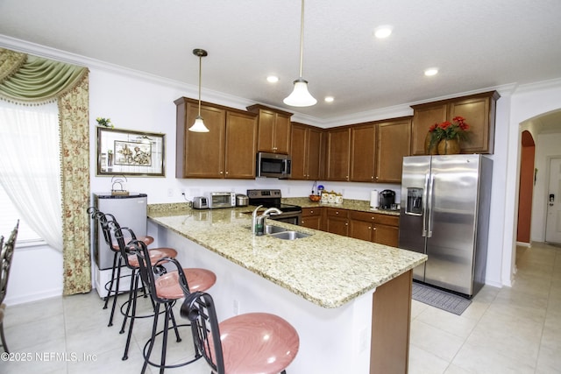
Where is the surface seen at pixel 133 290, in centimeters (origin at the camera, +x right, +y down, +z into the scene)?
(-131, 92, 230)

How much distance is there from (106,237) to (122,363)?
1.07 meters

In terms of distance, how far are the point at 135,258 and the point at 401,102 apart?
4.14 m

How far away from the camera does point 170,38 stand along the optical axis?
2.38 metres

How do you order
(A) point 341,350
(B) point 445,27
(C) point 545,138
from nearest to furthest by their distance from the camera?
1. (A) point 341,350
2. (B) point 445,27
3. (C) point 545,138

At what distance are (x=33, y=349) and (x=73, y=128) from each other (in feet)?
6.74

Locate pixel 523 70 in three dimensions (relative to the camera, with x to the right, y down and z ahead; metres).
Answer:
(2.65, -1.27, 2.81)

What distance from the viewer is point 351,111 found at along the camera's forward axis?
4.73 metres

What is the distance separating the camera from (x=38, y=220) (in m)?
2.68

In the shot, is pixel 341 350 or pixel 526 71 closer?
pixel 341 350

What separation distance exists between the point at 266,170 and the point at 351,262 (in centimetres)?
285

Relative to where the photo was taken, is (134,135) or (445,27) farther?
(134,135)

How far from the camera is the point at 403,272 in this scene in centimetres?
145

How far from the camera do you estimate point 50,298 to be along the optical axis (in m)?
2.78

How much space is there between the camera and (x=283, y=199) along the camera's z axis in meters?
4.93

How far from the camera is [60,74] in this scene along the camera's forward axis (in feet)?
8.75

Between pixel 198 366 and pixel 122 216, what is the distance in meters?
1.71

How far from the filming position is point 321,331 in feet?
4.49

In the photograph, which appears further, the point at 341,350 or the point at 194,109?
the point at 194,109

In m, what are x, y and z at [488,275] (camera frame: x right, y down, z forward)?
(2.82, 1.20, 3.49)

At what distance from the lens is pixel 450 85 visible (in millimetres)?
3285

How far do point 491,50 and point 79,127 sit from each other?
4195 millimetres

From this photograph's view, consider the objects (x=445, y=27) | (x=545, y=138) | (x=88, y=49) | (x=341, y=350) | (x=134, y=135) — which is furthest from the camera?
(x=545, y=138)
